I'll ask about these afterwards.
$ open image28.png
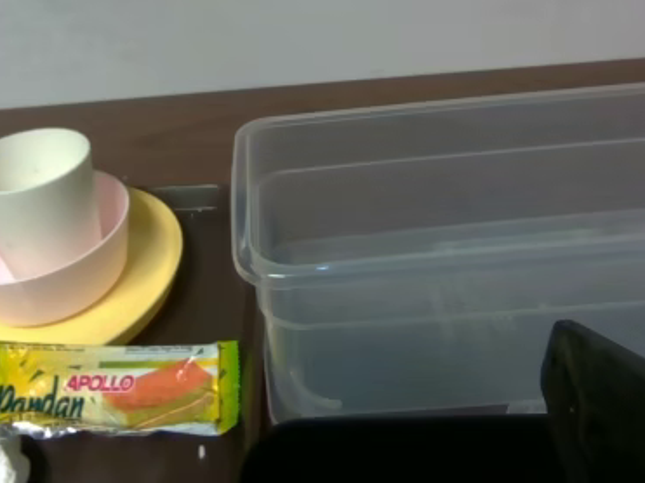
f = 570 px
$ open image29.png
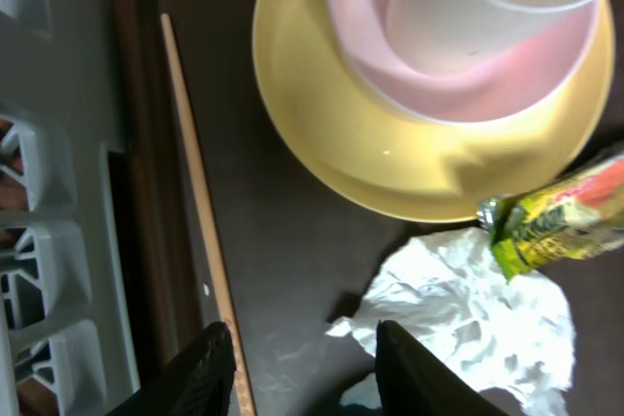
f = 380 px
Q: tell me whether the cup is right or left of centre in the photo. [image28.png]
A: Left
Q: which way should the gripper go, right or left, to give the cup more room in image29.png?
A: Left
